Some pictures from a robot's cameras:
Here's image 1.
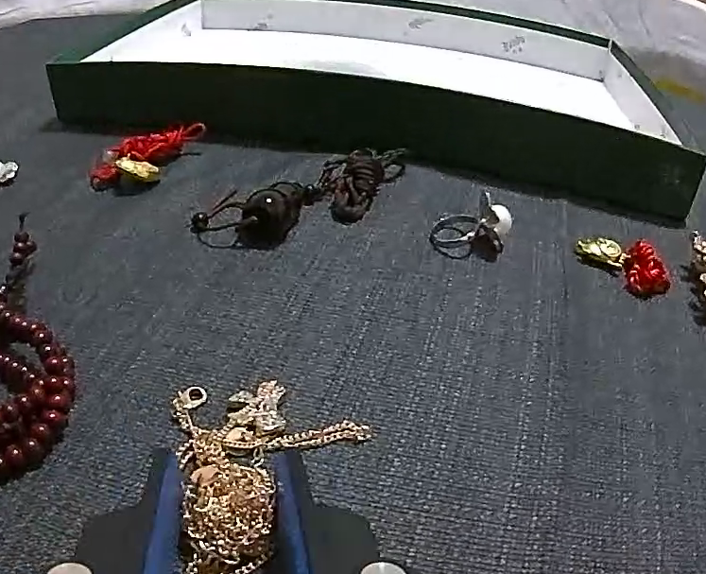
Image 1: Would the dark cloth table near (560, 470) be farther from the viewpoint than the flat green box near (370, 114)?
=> No.
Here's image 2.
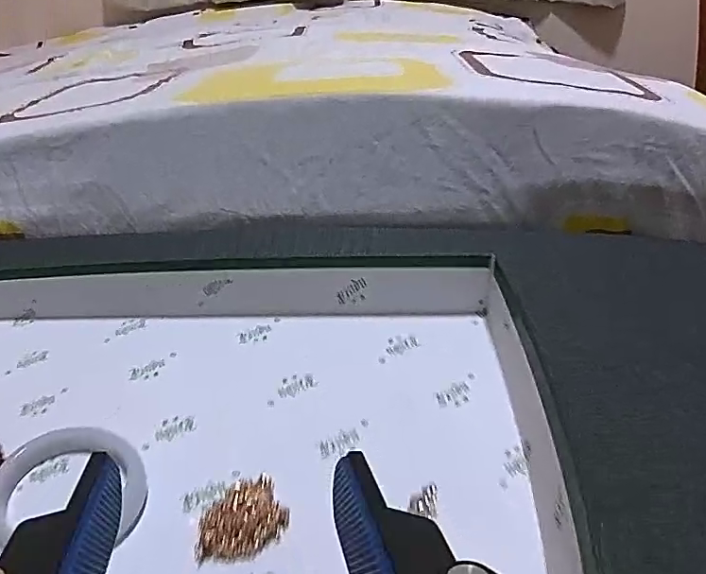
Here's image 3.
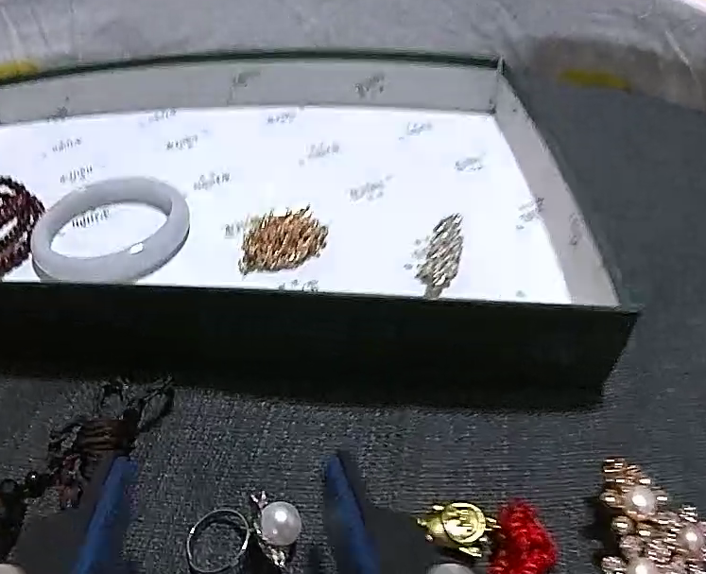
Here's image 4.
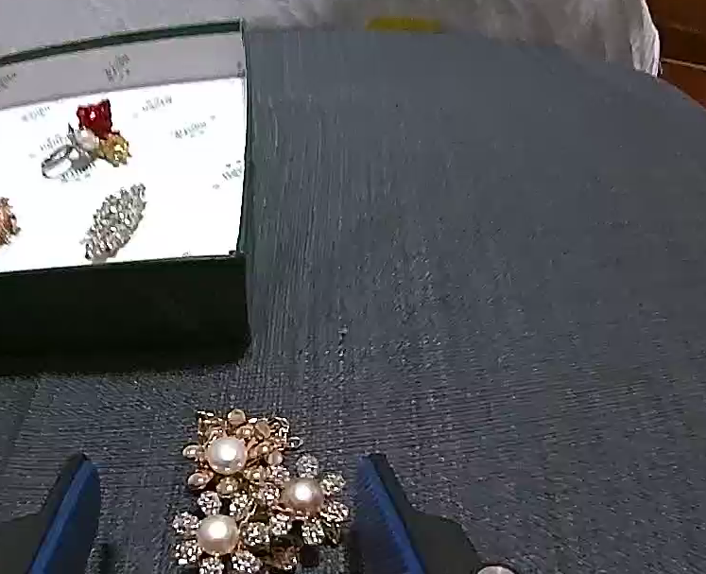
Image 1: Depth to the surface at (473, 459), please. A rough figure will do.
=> 5 in.
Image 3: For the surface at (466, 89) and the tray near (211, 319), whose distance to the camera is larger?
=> The surface at (466, 89).
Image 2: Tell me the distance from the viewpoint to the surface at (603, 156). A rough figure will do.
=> 18 in.
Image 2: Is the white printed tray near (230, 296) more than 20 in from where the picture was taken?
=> No.
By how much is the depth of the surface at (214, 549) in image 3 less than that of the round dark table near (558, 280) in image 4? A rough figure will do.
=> 3 in.
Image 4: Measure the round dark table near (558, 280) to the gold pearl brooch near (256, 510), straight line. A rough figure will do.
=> 6 in.
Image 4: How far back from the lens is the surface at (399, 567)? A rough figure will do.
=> 3 in.
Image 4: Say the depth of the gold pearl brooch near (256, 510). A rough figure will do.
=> 5 in.
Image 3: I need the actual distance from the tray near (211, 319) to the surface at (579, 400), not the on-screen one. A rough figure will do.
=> 5 in.
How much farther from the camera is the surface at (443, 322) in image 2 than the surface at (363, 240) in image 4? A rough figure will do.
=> 4 in.
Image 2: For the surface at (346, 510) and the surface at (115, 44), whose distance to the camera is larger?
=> The surface at (115, 44).
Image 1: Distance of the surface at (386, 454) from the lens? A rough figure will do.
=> 5 in.
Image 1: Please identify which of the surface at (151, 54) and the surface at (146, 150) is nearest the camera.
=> The surface at (146, 150).
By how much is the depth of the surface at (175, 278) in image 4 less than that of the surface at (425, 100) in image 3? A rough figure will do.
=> 7 in.
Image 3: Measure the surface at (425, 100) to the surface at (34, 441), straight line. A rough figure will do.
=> 11 in.
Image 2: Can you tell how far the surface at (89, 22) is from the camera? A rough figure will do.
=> 68 in.
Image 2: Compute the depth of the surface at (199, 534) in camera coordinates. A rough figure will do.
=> 8 in.
